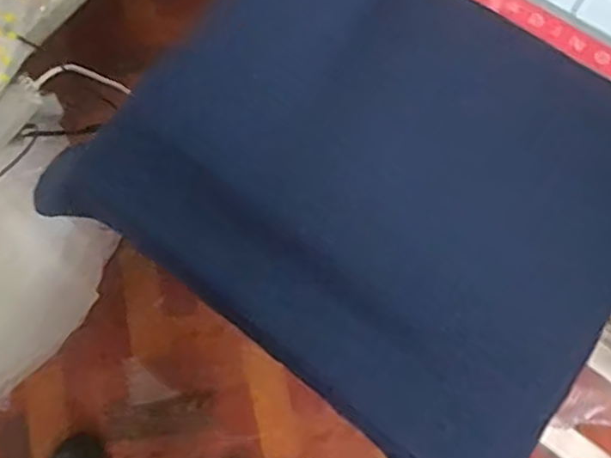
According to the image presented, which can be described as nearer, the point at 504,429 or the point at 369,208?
the point at 504,429

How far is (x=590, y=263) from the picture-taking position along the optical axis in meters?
0.62

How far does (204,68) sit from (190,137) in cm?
6.5

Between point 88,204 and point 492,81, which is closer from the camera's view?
point 88,204

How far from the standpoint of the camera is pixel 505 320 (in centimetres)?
63.0

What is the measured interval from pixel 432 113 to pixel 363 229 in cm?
12.8

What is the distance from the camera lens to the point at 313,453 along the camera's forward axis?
145.5cm

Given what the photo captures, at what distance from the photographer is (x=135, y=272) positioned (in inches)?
57.11

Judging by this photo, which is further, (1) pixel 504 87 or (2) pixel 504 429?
(1) pixel 504 87

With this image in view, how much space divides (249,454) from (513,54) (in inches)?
40.07

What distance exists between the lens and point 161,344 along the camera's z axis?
1453 mm

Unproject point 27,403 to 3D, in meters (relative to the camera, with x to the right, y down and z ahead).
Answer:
(-0.565, 0.353, 1.371)

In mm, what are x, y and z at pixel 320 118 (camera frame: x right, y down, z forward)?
(13, -108, 662)

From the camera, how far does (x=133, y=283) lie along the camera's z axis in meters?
1.45

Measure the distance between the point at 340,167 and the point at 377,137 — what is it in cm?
4.6

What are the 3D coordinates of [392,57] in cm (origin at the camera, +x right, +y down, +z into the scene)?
(8.2, -16.6, 66.0)

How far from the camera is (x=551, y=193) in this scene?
64.8cm

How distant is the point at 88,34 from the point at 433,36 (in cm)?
126.1

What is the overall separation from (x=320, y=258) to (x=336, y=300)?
40mm

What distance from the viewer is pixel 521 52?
66.2 centimetres

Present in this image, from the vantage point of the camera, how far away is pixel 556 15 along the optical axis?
66.0 centimetres
